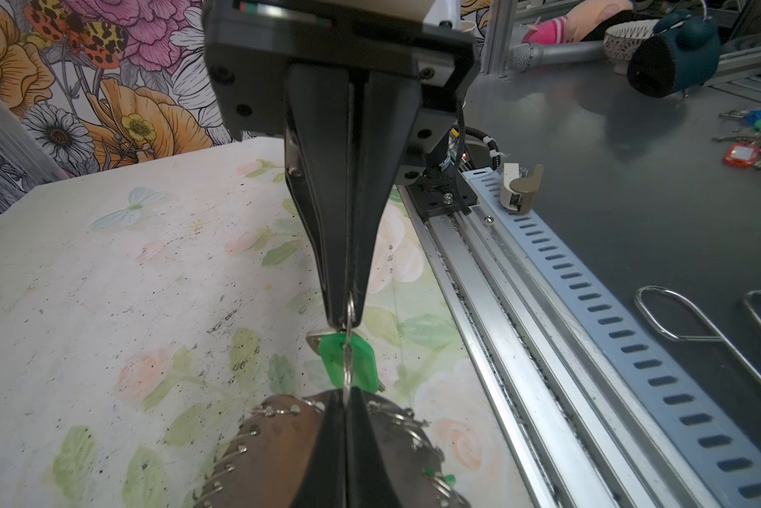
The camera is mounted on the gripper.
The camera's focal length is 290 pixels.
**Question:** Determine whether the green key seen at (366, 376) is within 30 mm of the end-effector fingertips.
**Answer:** Yes.

